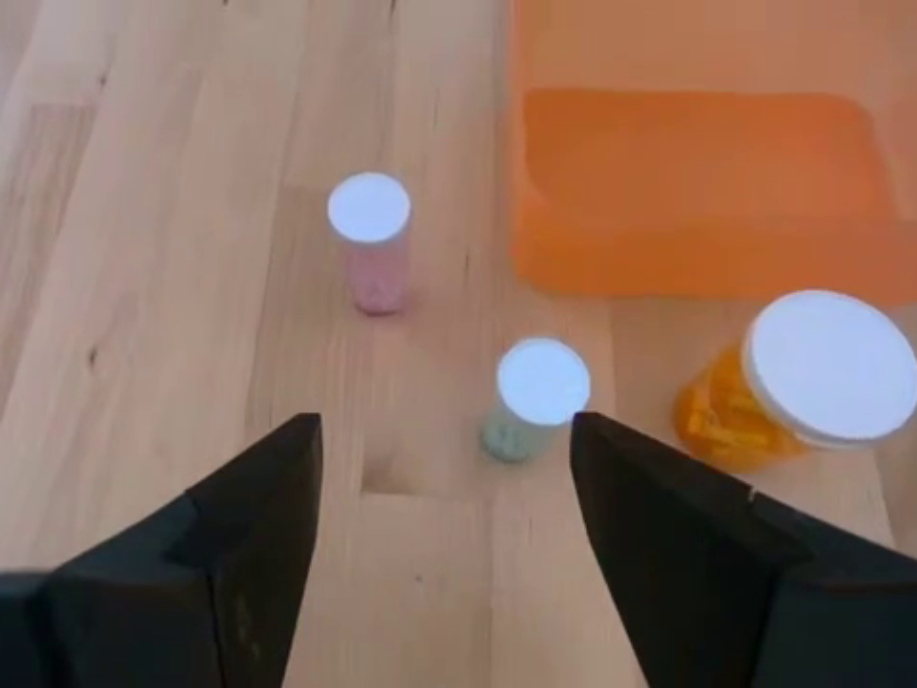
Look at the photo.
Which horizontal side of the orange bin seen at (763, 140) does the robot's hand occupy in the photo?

Left.

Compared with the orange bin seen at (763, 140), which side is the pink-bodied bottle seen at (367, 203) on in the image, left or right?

Left.

